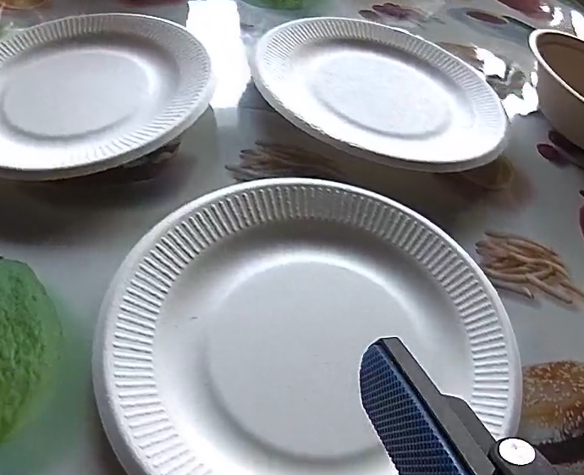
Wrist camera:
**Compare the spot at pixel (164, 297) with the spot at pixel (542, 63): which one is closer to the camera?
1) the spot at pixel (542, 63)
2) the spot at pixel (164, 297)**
2

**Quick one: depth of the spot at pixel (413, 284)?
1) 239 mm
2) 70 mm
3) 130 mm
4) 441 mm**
1

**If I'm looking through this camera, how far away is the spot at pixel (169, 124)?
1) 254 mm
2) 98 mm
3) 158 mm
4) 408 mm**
1

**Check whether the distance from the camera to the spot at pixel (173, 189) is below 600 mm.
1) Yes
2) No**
1

